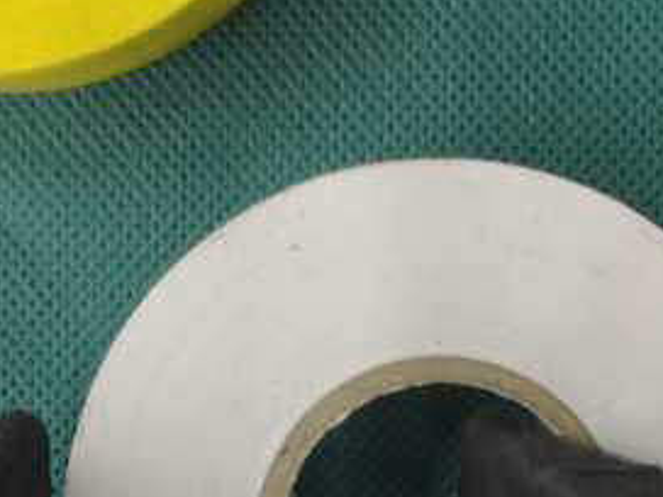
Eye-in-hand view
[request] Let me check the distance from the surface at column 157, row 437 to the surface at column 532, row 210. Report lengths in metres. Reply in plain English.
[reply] Estimated: 0.043 meters.
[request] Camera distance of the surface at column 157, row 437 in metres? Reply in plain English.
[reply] 0.157 meters, roughly.
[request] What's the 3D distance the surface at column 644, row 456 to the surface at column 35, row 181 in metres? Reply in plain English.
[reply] Around 0.072 meters, point to point.
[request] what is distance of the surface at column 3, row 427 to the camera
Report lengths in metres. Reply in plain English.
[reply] It's 0.144 meters away.
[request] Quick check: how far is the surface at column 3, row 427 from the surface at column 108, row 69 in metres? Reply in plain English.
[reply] 0.041 meters or so.
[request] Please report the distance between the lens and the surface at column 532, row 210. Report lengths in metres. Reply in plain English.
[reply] Somewhere near 0.156 meters.
